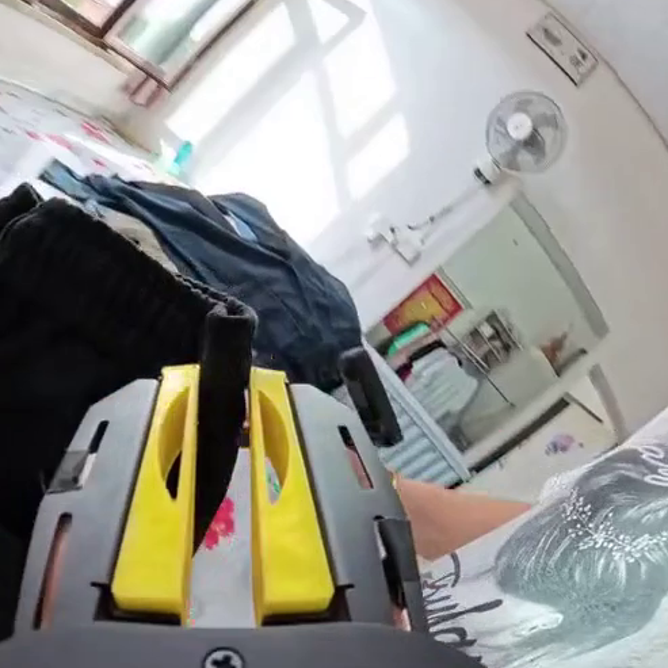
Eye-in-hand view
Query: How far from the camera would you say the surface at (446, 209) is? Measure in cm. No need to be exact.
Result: 237 centimeters
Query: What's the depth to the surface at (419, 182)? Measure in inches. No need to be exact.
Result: 92 inches
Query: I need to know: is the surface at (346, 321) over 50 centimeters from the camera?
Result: yes
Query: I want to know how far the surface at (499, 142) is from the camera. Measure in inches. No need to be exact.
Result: 80 inches
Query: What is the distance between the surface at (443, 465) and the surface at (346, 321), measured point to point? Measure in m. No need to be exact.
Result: 1.85 meters
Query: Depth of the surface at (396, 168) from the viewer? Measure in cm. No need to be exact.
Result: 232 centimeters
